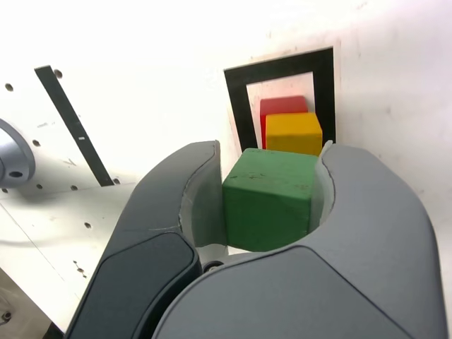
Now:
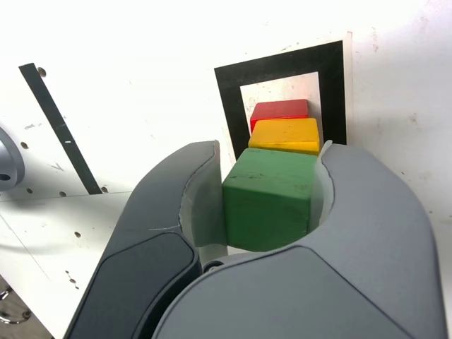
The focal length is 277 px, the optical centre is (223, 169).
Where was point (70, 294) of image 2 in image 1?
[77, 284]
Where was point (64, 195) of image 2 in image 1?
[75, 188]
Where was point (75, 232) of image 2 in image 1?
[85, 223]
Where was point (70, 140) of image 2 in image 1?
[84, 137]
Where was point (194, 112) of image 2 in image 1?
[205, 108]
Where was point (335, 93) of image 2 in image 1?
[327, 90]
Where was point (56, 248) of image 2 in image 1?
[65, 240]
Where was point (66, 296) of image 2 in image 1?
[71, 287]
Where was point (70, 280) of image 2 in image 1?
[77, 269]
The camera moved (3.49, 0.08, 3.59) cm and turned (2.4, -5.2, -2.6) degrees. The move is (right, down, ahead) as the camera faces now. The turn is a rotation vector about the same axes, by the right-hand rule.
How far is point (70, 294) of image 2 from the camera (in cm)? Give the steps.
Match in image 1: (77, 284)
Lens distortion: small
Corrected for the turn = (77, 284) rotated by (-2.4, 5.2, 2.6) degrees = (100, 286)
Parallax in x = 100 - 70 = 30 px
Pixels from centre = 100 - 223 = -123 px
Depth = (focal length × move right - pixels from centre × move ahead) / parallax = (277 × 3.49 - (-123) × 3.59) / 30 = (966.73 - (-441.57)) / 30 = 1408.3 / 30 = 46.9 cm
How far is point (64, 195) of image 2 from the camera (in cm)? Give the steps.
Match in image 1: (75, 188)
Lens distortion: small
Corrected for the turn = (75, 188) rotated by (-2.4, 5.2, 2.6) degrees = (105, 193)
Parallax in x = 105 - 64 = 41 px
Pixels from centre = 105 - 223 = -118 px
Depth = (focal length × move right - pixels from centre × move ahead) / parallax = (277 × 3.49 - (-118) × 3.59) / 41 = (966.73 - (-423.62)) / 41 = 1390.35 / 41 = 33.9 cm
